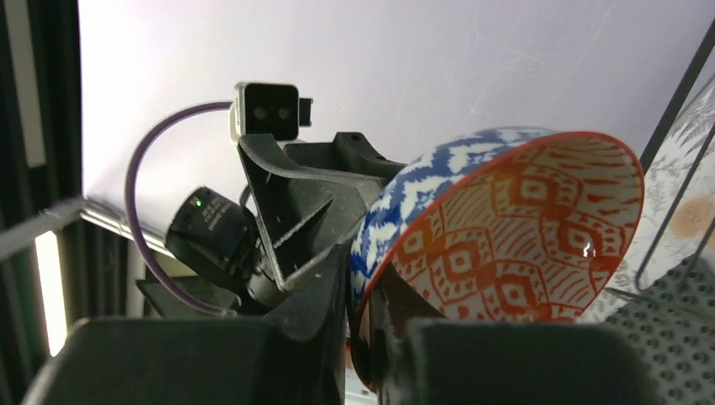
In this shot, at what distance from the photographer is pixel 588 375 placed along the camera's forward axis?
30 millimetres

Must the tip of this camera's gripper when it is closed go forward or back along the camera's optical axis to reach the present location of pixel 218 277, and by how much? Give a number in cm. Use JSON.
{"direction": "forward", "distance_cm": 13.9}

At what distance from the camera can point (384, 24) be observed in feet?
1.74

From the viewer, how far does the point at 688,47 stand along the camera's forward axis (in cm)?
46.4

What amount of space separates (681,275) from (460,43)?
384mm

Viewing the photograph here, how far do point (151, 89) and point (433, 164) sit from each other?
71.7cm

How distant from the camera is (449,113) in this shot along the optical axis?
1.873 feet

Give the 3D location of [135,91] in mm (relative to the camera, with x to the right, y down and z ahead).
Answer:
(-420, -214, 671)

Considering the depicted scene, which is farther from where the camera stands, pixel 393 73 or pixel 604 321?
pixel 393 73

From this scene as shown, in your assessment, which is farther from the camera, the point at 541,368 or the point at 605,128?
the point at 605,128

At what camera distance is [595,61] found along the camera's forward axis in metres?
0.49

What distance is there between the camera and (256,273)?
28.5 cm

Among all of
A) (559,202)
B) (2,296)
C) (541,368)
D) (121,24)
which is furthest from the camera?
(2,296)

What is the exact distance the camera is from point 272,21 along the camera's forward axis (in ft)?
1.85

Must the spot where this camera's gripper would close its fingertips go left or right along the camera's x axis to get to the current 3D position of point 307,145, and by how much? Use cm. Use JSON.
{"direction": "left", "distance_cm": 3.7}

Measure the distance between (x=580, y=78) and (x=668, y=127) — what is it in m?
0.25

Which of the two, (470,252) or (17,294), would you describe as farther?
(17,294)

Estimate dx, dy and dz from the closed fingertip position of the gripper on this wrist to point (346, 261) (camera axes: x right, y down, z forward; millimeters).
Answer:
(-4, 0, -31)

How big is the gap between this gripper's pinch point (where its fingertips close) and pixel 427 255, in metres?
0.03

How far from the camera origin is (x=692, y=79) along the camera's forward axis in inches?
11.40

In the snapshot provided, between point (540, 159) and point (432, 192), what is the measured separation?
7.1cm

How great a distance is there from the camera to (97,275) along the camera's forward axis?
2.05 meters

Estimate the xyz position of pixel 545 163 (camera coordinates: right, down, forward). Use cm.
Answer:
(7.3, -1.7, 14.3)

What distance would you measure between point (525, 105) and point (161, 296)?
0.71 meters

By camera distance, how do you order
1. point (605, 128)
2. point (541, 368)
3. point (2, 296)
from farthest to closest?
point (2, 296) > point (605, 128) > point (541, 368)

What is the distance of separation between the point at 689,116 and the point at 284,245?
0.49m

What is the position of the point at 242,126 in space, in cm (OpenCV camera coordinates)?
(-8.2, -5.6, 25.2)
